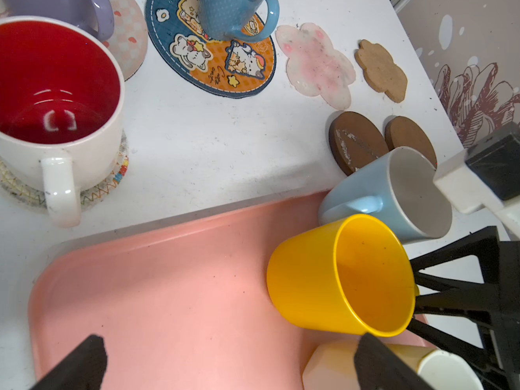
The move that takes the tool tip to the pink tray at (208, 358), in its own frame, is one inch to the left, five inches down and three inches forward.
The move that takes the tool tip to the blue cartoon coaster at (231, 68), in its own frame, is zero inches to the right, three inches up and twelve inches forward.
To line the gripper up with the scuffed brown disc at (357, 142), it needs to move seven inches to the right.
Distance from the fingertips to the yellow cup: five inches.
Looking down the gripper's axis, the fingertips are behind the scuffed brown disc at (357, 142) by twelve inches.
